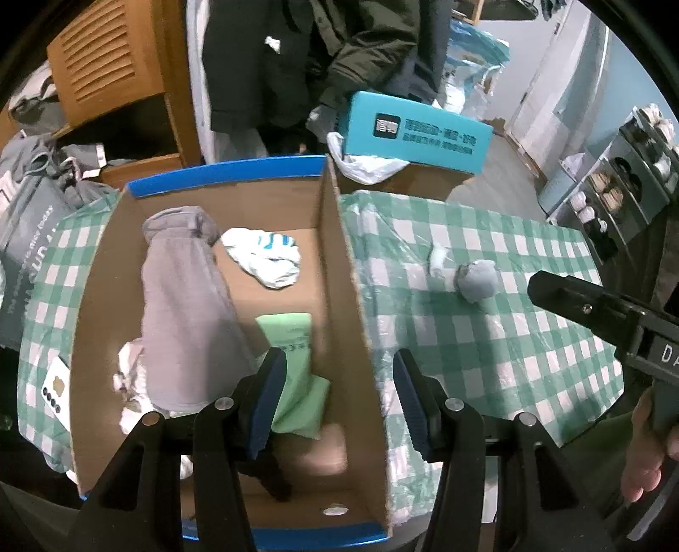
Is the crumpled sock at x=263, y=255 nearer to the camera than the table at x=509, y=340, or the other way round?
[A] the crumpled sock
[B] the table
[A] the crumpled sock

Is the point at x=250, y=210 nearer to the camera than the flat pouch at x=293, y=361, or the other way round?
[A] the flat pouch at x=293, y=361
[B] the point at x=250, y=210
[A] the flat pouch at x=293, y=361

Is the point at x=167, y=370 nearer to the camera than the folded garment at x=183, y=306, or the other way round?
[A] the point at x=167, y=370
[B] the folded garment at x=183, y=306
[A] the point at x=167, y=370

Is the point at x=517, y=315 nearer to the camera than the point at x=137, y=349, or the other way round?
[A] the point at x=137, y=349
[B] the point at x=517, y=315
[A] the point at x=137, y=349

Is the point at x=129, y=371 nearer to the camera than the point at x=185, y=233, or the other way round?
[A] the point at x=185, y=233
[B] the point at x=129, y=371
[B] the point at x=129, y=371

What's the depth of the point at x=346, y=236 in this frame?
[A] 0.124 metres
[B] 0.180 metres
[B] 0.180 metres

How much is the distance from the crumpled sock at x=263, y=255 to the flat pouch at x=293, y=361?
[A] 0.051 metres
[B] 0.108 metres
[B] 0.108 metres

